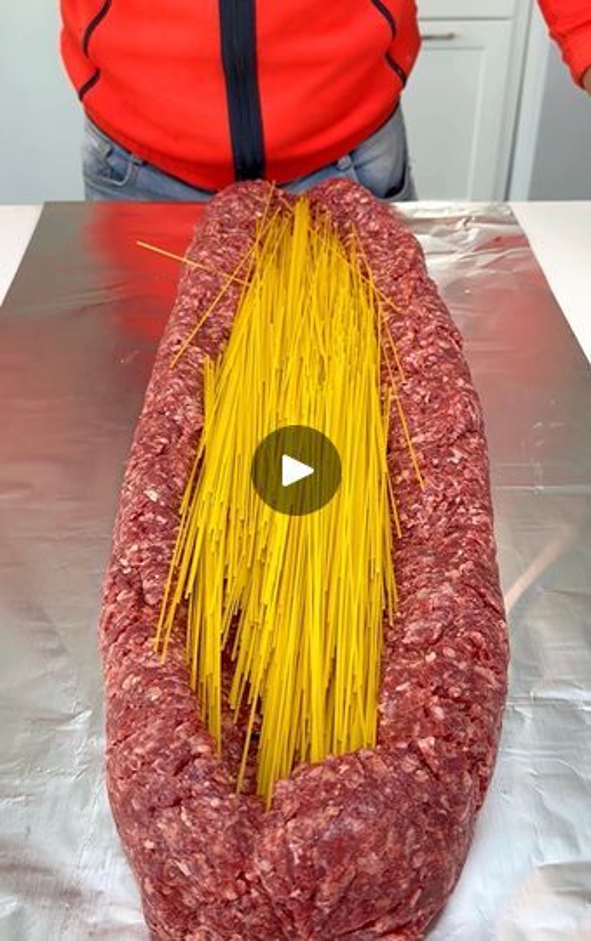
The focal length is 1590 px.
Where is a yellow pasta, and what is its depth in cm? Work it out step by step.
Position in the image: (281, 558)
Edges: (271, 798), (307, 203)
Span in pixels = sqrt((307 - 271)^2 + (798 - 203)^2) = 596 px
Physical span ≈ 44.3 cm
Distance = focal length * physical span / span in pixels = 1590 * 44.3 / 596 = 118.2 cm
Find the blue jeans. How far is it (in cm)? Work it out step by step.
Position in the image: (168, 189)
Edges: (84, 175), (408, 164)
Span in pixels = sqrt((408 - 84)^2 + (175 - 164)^2) = 324 px
Physical span ≈ 36.3 cm
Distance = focal length * physical span / span in pixels = 1590 * 36.3 / 324 = 178.1 cm
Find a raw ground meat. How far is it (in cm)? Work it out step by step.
Position in the image: (431, 657)
Edges: (290, 940), (342, 182)
Span in pixels = sqrt((342 - 290)^2 + (940 - 182)^2) = 760 px
Physical span ≈ 51.5 cm
Distance = focal length * physical span / span in pixels = 1590 * 51.5 / 760 = 107.7 cm
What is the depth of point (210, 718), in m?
1.104
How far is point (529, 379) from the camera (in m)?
1.552
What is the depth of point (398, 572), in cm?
119.3
